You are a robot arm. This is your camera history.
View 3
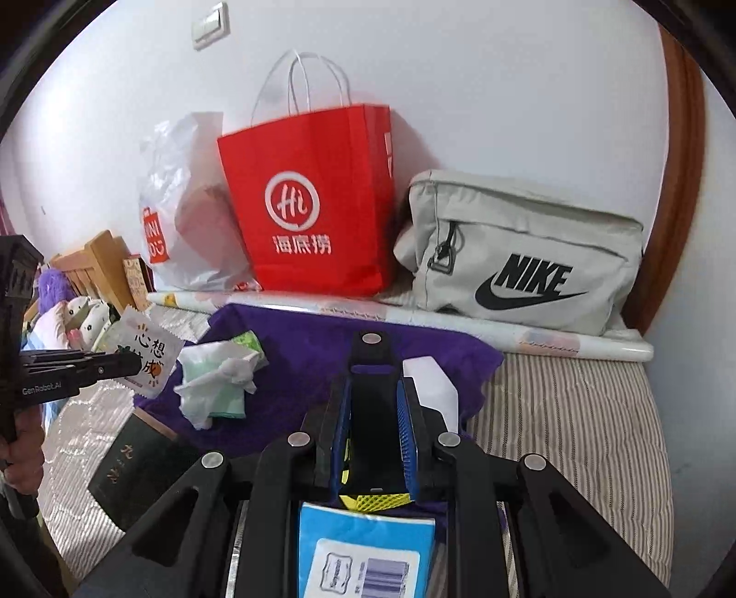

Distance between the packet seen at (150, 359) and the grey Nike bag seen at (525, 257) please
15.1 inches.

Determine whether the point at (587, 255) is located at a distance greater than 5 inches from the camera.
Yes.

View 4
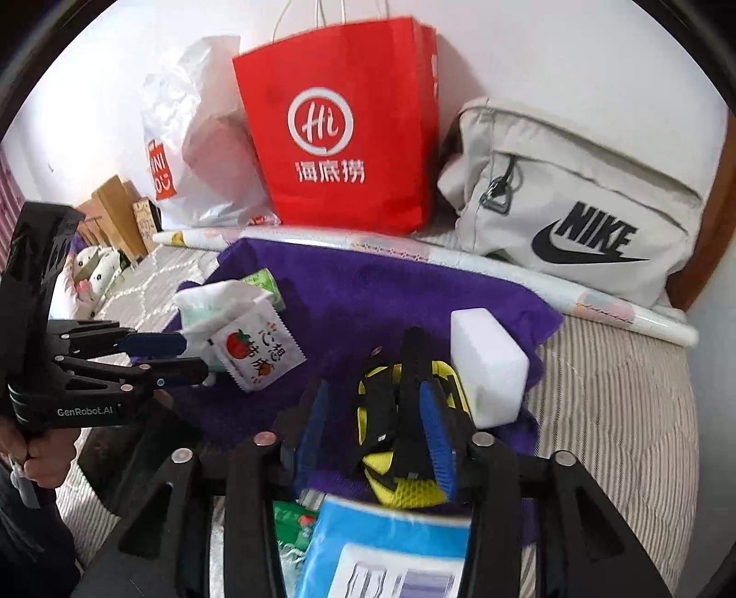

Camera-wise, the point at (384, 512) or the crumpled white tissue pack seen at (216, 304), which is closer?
The point at (384, 512).

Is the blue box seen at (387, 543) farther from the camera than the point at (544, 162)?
No.

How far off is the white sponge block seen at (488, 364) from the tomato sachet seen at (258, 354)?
6.8 inches.

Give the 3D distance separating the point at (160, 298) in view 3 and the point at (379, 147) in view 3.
19.1 inches.

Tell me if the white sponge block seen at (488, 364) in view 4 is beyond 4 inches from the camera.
Yes.

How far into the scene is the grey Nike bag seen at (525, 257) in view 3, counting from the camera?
11.2 inches.

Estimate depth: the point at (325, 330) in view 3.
13.5 inches.

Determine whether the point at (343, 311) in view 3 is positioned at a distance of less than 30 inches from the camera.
Yes.

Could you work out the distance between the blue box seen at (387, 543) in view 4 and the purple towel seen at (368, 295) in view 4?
8.7 inches.

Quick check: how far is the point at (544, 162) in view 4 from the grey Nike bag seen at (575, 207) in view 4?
2.1 inches.

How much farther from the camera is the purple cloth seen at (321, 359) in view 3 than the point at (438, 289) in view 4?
2.6 inches.

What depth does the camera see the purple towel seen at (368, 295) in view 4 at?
11.2 inches.

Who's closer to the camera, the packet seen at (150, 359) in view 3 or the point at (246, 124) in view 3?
The packet seen at (150, 359) in view 3.

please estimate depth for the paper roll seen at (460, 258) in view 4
10.6 inches.

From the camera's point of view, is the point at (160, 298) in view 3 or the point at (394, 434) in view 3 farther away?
The point at (160, 298) in view 3.

